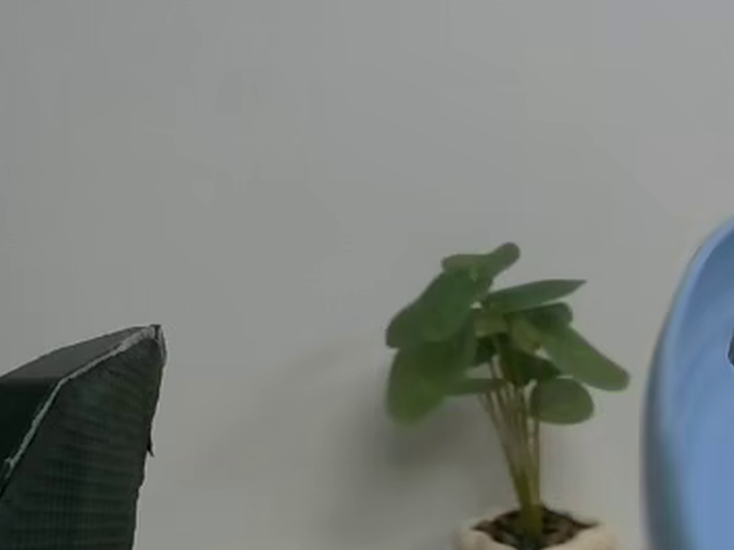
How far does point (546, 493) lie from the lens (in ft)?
2.151

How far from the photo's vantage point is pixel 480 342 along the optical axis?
1.830ft

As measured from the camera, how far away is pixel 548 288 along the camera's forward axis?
1.848 ft

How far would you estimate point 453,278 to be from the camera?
0.535 metres

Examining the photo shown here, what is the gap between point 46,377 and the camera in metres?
0.075

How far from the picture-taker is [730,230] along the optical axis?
187 millimetres

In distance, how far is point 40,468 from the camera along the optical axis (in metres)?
0.068

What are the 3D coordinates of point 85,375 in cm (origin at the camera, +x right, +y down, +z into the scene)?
(-2.7, 1.0, 7.9)

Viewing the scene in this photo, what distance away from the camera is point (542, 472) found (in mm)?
654

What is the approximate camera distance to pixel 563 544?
535 mm

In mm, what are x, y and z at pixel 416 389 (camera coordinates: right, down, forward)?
(32, 74, 524)
